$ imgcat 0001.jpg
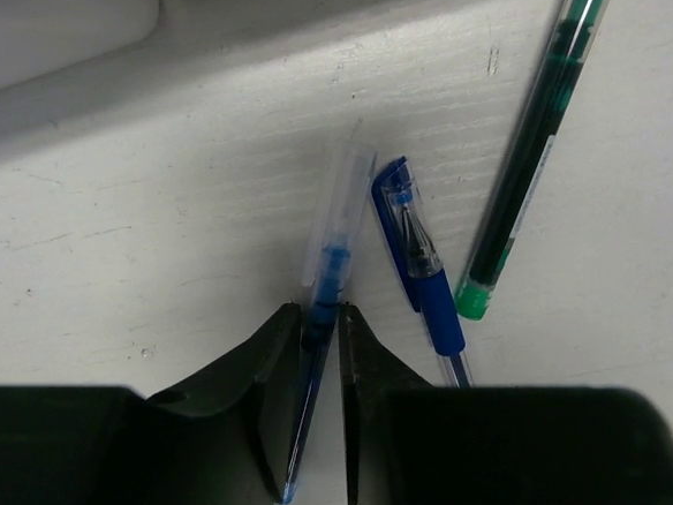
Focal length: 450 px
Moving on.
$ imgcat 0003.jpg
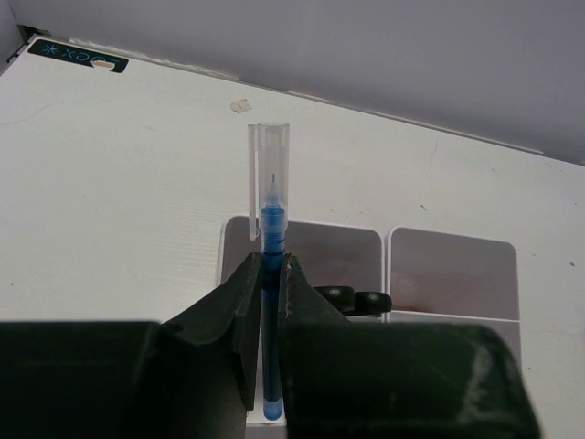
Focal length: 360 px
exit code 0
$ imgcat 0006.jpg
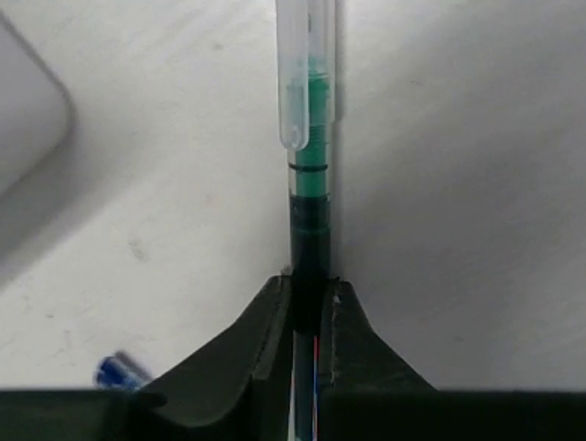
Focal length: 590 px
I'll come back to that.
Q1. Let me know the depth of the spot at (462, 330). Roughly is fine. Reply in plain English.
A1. I'd say 148 millimetres.

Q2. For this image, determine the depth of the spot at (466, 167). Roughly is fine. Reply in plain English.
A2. Somewhere near 131 millimetres.

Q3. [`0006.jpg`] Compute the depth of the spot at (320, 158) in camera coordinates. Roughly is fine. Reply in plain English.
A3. Depth: 132 millimetres.

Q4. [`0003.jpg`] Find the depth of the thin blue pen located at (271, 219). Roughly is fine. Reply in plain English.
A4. Estimated at 132 millimetres.

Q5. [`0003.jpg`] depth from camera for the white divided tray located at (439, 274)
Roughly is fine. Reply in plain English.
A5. Around 260 millimetres.

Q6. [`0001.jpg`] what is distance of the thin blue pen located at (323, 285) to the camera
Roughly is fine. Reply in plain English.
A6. Roughly 143 millimetres.

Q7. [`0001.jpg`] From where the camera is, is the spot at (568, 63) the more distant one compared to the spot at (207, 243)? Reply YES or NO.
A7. NO.

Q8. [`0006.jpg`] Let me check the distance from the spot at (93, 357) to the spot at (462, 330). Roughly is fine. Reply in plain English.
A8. 105 millimetres or so.

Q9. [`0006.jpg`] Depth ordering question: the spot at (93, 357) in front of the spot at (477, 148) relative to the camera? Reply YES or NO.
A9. NO.

